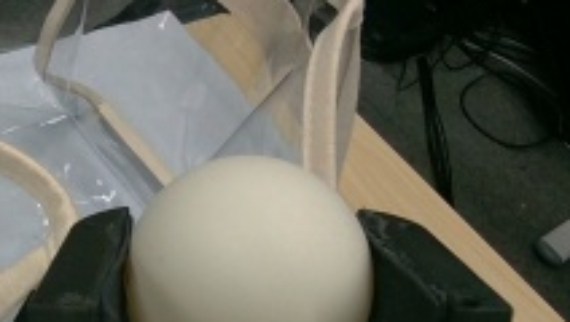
Looking through the camera, the spot at (44, 68) is about 34.5cm away.
A straight line from the cream ball located at (246, 277) to the spot at (44, 68) would be 31.1cm long.
The estimated distance from the spot at (82, 1) to the spot at (146, 293) is 28.5cm.
The depth at the cream ball located at (246, 277) is 7.7cm.
Of the spot at (146, 293) and the spot at (130, 148), the lower depth value goes to the spot at (146, 293).
In the real scene, the spot at (130, 148) and the spot at (568, 114) are separated by 150.6cm, point to point.
